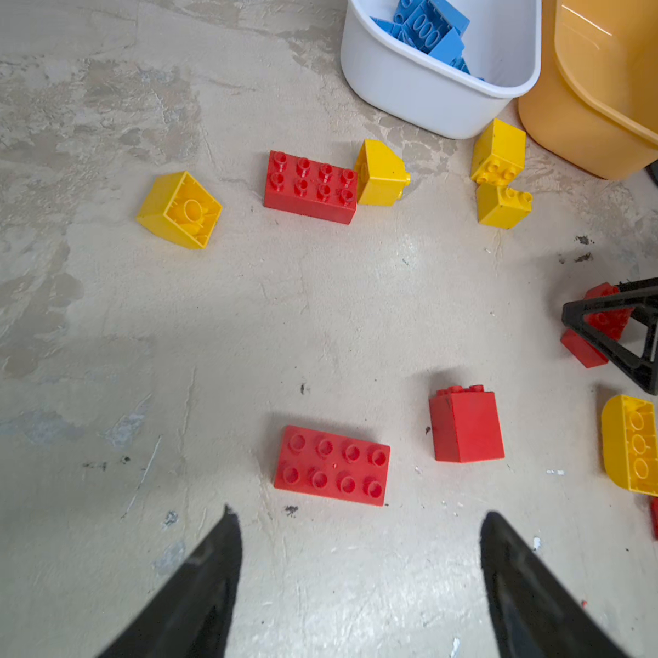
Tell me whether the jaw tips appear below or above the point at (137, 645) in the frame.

above

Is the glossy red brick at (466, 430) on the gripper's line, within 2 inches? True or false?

false

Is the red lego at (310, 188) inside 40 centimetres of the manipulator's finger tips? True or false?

true

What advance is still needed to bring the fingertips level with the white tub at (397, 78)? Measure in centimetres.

26.3

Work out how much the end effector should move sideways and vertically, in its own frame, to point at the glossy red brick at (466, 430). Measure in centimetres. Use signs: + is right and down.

[6.7, 7.1]

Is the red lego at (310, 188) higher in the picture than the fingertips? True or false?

true

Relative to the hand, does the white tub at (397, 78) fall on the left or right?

right

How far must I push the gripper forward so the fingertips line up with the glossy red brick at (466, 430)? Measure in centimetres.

11.0

